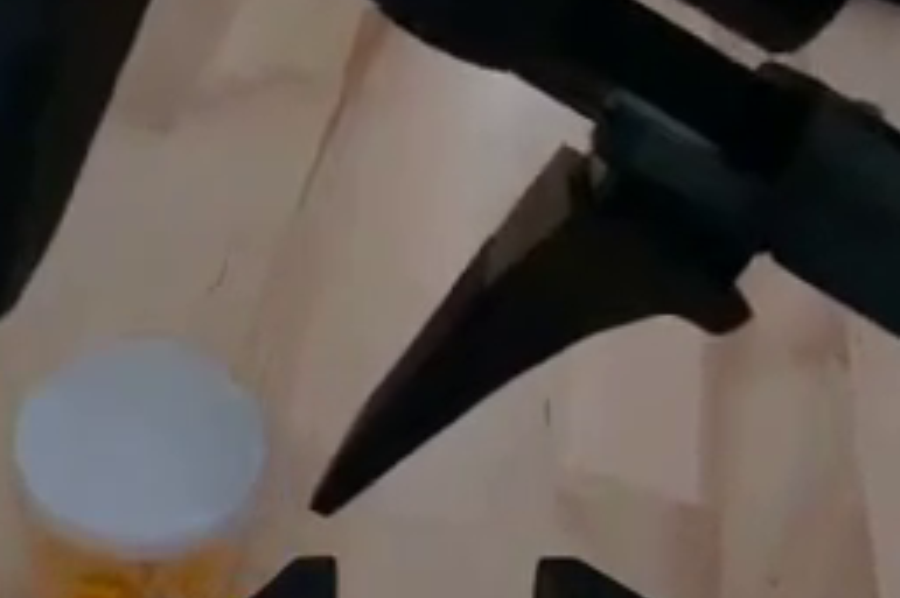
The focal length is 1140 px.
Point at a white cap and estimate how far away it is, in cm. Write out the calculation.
Position in the image: (141, 449)
Edges: (15, 449), (264, 449)
Size in the image = 264 - 15 = 249 px
Real size: about 4.4 cm
Depth = focal length * real size / size in the image = 1140 * 4.4 / 249 = 20.1 cm
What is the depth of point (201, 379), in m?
0.214
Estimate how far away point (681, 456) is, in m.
0.321
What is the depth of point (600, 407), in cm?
32.6
